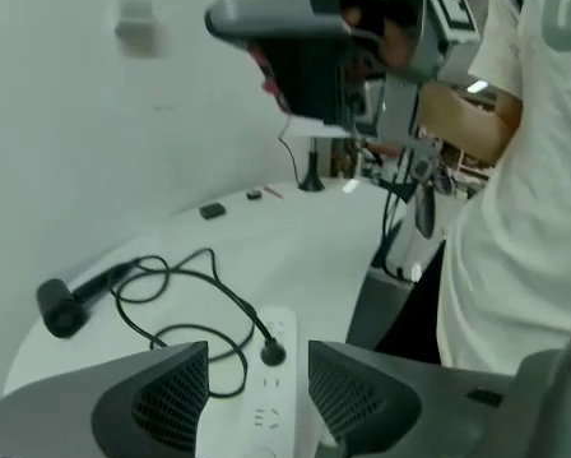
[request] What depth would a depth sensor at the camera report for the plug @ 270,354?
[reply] Around 0.178 m
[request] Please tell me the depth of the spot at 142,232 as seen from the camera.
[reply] Around 0.453 m
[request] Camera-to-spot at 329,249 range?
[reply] Around 0.393 m
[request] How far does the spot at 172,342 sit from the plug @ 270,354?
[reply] Around 0.146 m
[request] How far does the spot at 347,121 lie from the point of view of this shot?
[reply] Around 0.156 m
